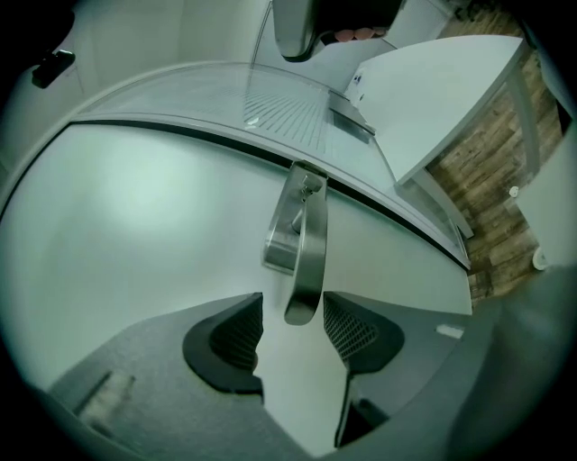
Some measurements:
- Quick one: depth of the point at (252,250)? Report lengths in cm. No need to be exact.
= 15
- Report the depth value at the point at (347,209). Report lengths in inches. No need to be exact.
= 9
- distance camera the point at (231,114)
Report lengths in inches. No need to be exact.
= 10
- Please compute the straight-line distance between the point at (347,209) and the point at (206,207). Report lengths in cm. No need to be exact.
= 23
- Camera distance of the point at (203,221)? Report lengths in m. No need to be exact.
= 0.15
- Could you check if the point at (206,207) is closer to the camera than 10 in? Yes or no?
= Yes.
